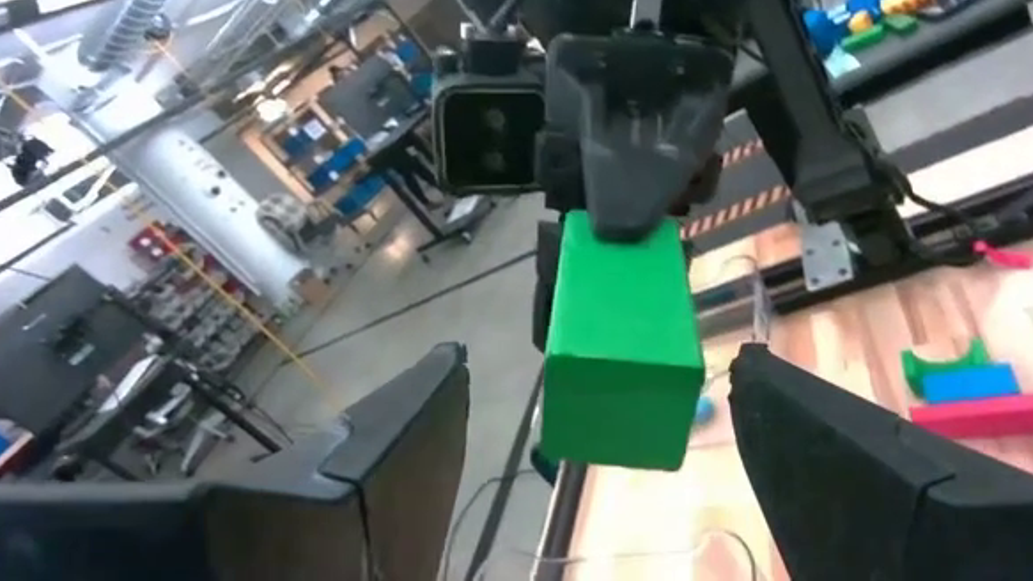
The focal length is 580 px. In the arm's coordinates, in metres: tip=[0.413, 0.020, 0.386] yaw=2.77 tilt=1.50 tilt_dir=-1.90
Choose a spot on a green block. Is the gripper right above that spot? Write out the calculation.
Green block: at (619, 346)
Spot straight below the gripper: (602, 367)
Gap right in the picture ≈ 0.006 m
Gap up in the picture ≈ -0.001 m
Picture right, in the arm's axes = (cos(yaw), sin(yaw)) = (cos(2.77), sin(2.77)) = (-0.932, 0.363)
Picture up, in the arm's axes = (-sin(yaw), cos(yaw)) = (-0.363, -0.932)
Move = gap right × picture right + gap up × picture up = 0.006 × (-0.932, 0.363) + (-0.001) × (-0.363, -0.932) = (-0.005, 0.003) m
Target = tip + move = (0.413, 0.020) + (-0.005, 0.003) = (0.408, 0.023) m
Length of the move = √((-0.005)² + 0.003²) = 0.006 m
Lined up (within 0.02 m)? 0.006 < 0.02, so yes
